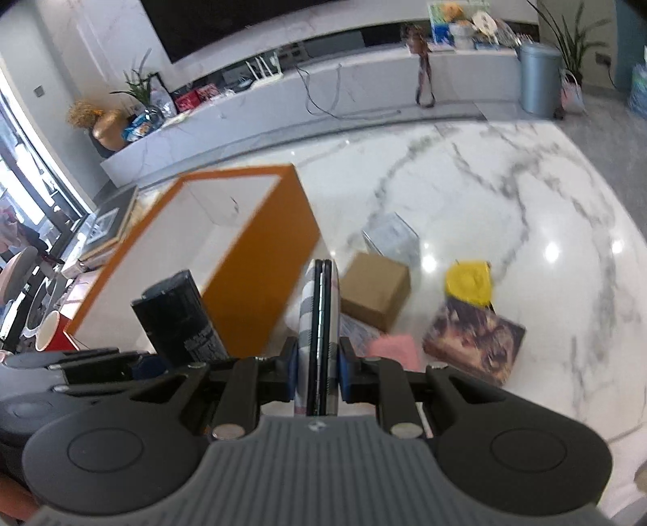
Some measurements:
<question>Locate a dark illustrated rectangular box with one point. Answer "None" if you can't see it.</question>
<answer>x=473, y=346</answer>
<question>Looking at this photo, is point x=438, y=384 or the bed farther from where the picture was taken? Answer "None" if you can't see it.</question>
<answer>None</answer>
